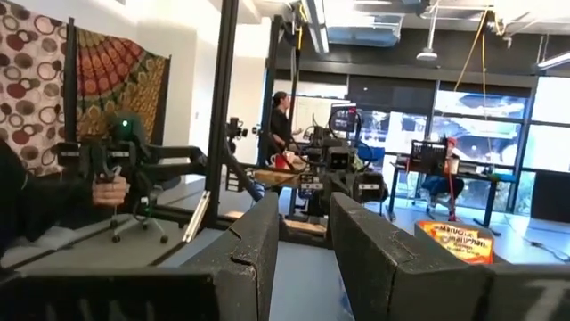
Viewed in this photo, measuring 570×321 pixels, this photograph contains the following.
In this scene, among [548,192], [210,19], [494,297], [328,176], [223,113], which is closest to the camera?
[494,297]

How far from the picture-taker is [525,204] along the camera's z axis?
3892 millimetres

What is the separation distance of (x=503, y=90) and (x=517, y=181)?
48.44 inches

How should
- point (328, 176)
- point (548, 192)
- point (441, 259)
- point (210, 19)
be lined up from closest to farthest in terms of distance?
point (441, 259), point (328, 176), point (210, 19), point (548, 192)

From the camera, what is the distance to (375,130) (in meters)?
4.09

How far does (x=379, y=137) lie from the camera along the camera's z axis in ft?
13.37

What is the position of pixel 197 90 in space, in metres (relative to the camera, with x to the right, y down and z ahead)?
(-0.988, -0.784, 3.296)

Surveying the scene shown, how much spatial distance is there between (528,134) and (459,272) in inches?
197.20

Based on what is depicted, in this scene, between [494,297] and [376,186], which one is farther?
[376,186]

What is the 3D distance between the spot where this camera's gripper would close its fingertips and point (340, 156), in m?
0.56

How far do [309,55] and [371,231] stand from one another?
14.422 feet

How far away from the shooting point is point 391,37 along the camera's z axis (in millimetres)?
3794

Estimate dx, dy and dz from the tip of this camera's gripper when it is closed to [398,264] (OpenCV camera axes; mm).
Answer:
(13, 3, -50)

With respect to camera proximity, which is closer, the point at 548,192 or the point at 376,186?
the point at 376,186

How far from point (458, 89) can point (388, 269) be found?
4.62 metres

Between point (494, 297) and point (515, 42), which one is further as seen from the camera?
point (515, 42)

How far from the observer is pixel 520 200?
12.775 feet

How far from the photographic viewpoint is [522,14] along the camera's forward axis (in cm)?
323.0

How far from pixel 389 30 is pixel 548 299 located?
4264 millimetres

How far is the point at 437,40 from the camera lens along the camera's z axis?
3912 millimetres

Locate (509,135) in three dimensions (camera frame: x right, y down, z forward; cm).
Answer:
(302.6, -32.0, 387.4)

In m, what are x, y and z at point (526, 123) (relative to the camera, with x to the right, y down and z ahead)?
(3.224, -0.483, 3.838)

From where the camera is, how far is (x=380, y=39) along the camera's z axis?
3.85 metres

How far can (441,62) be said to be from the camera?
3934mm

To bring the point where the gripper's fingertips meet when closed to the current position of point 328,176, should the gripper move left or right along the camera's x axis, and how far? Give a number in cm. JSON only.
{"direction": "right", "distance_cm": 8.4}

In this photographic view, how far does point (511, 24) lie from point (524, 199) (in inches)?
88.75

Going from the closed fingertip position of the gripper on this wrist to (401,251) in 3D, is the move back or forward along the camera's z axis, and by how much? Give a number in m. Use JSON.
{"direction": "back", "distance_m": 0.044}
